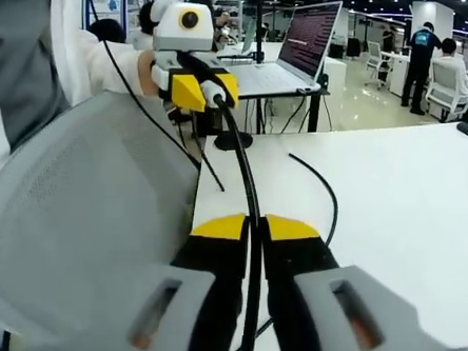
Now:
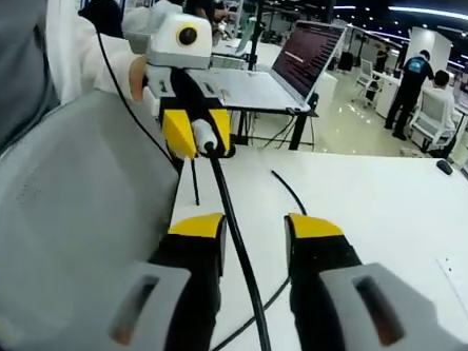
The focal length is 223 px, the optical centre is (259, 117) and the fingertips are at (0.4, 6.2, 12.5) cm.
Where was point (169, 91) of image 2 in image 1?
[176, 65]
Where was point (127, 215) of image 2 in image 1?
[147, 214]
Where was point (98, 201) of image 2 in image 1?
[116, 200]
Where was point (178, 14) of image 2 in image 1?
[178, 3]
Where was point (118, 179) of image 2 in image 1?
[136, 178]
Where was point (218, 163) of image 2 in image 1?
[230, 116]
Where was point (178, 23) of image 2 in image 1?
[179, 9]
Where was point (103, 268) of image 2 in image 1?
[124, 268]
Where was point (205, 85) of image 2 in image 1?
[210, 61]
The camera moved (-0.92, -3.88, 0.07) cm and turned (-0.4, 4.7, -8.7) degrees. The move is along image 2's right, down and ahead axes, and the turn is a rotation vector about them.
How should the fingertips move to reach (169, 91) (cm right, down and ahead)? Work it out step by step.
Same point in image 1: (176, 65)
Lens distortion: too large to triangulate
Estimated depth ≈ 20.4 cm
Right of the camera ≈ -8.8 cm
Down from the camera ≈ -2.6 cm
From the fingertips = (right, down, depth) - fingertips = (-8.8, -2.6, 20.4) - (0.4, 6.2, 12.5) = (-9.2, -8.8, 7.9) cm
Between the fingers? no
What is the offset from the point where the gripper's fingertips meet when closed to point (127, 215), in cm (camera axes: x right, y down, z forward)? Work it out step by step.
Same point in image 1: (147, 214)
Lens distortion: too large to triangulate
Estimated depth ≈ 27.2 cm
Right of the camera ≈ -20.2 cm
Down from the camera ≈ 15.0 cm
From the fingertips = (right, down, depth) - fingertips = (-20.2, 15.0, 27.2) - (0.4, 6.2, 12.5) = (-20.6, 8.8, 14.7) cm
Between the fingers? no
